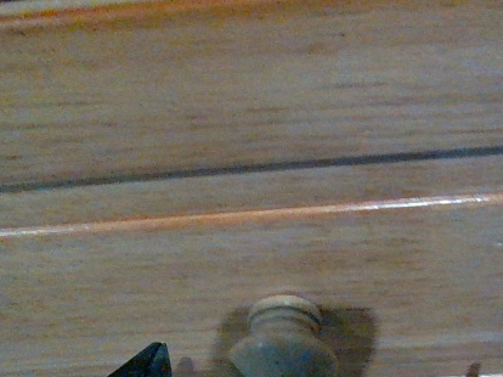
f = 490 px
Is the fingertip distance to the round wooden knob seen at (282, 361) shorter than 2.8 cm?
Yes.
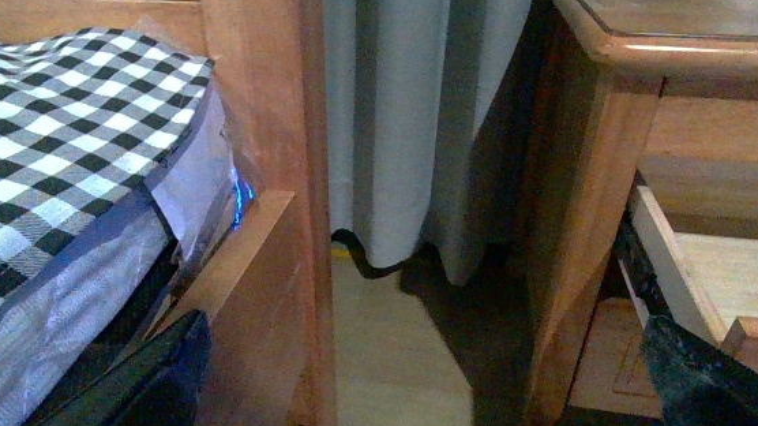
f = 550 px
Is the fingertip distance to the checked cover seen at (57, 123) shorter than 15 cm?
No.
